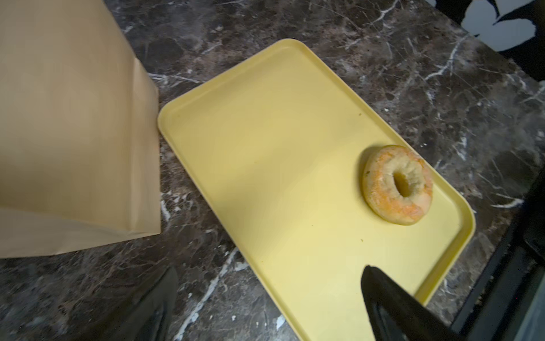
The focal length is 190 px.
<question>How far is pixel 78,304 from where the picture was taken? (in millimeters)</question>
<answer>202 millimetres from the camera.</answer>
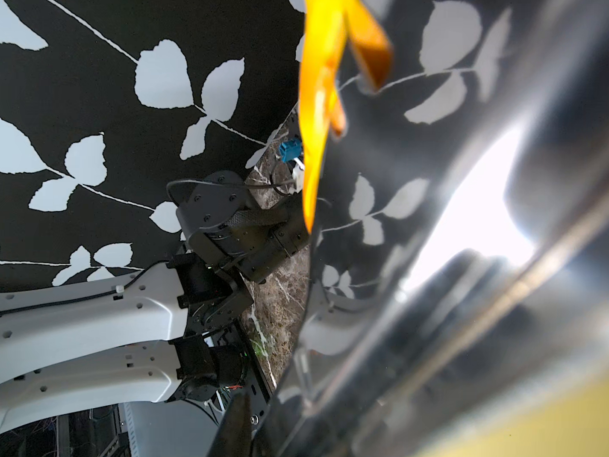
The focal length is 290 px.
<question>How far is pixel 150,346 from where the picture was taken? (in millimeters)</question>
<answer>348 millimetres from the camera.</answer>
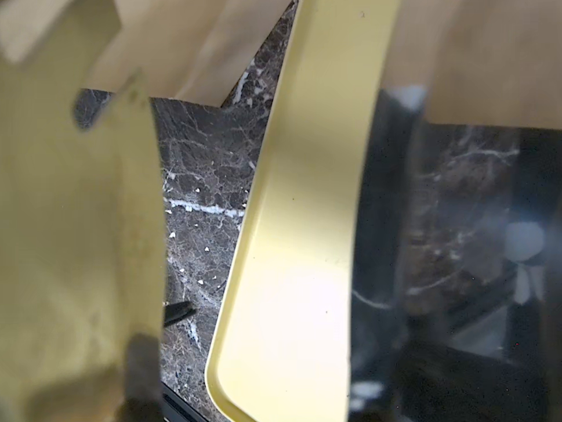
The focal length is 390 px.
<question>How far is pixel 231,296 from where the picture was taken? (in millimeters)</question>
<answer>347 millimetres from the camera.</answer>
